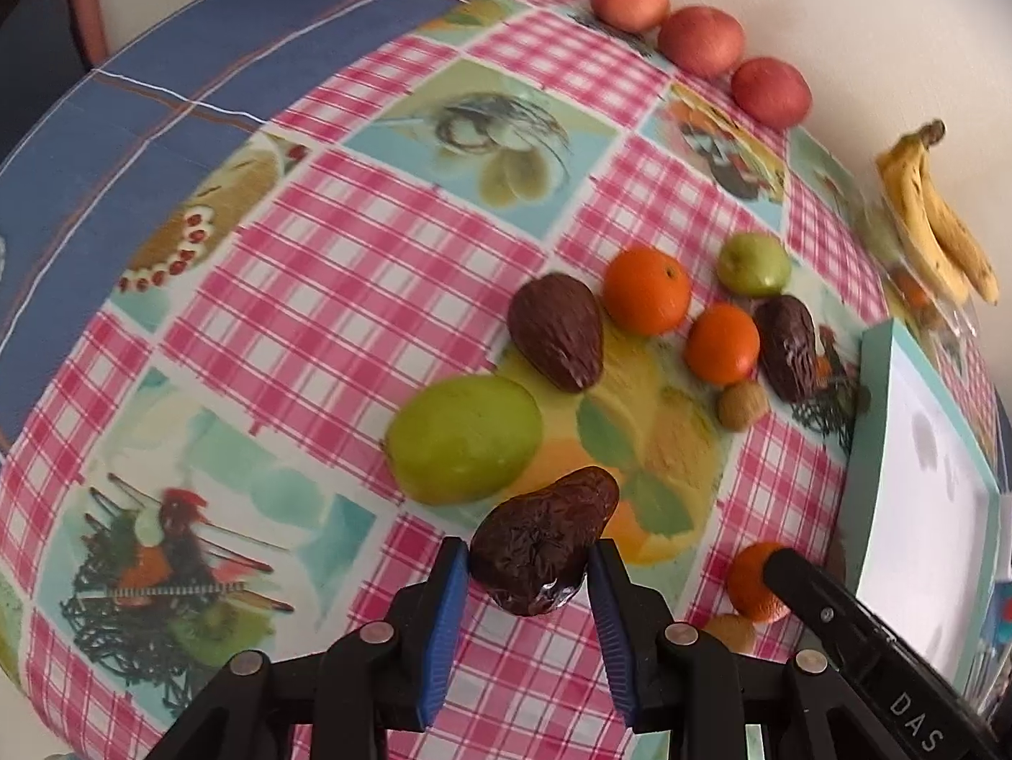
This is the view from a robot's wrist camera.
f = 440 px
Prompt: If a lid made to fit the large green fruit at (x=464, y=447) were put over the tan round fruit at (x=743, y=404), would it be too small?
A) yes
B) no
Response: B) no

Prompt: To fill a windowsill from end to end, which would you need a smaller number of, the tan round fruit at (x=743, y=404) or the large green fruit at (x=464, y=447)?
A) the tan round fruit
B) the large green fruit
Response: B) the large green fruit

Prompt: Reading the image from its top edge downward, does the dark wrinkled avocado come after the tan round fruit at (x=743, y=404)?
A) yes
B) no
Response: A) yes

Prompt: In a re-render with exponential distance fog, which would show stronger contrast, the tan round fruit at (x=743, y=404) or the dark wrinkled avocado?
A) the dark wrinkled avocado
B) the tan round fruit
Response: A) the dark wrinkled avocado

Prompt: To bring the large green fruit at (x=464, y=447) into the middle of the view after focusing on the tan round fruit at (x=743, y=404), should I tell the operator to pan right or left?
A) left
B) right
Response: A) left

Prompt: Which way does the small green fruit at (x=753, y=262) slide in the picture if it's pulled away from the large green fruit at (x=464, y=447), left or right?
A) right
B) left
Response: A) right

